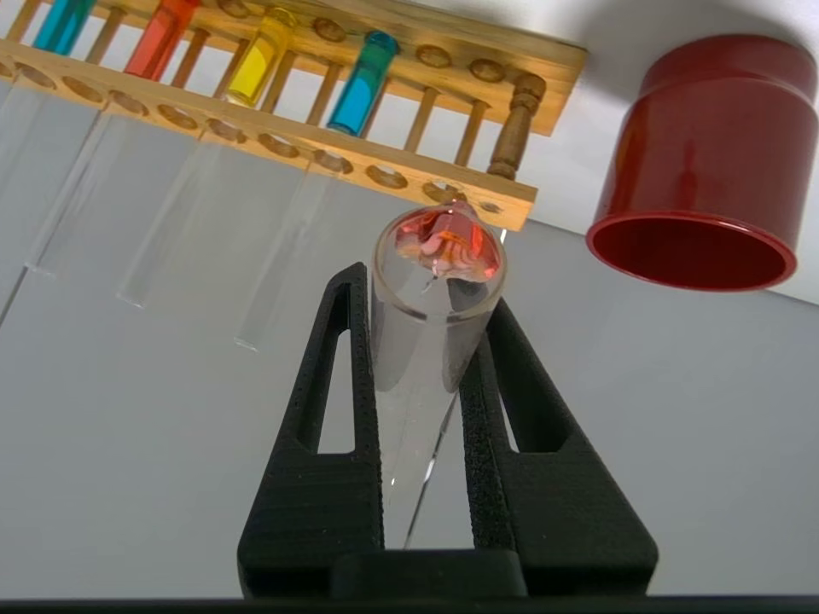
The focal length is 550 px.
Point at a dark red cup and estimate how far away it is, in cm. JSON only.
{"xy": [706, 161], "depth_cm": 21.3}
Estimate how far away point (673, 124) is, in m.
0.227
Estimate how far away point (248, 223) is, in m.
0.490
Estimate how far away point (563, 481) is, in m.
0.076
